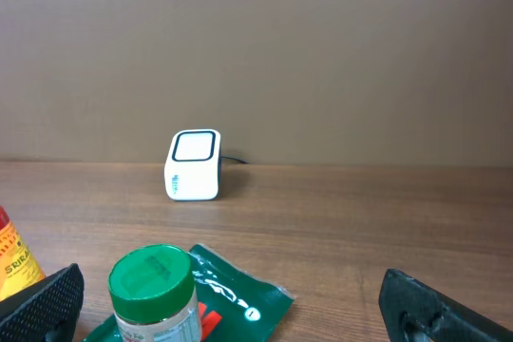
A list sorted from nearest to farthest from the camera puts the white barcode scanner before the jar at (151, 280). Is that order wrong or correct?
Wrong
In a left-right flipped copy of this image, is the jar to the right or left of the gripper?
Right
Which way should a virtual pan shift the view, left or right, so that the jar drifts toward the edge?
Right
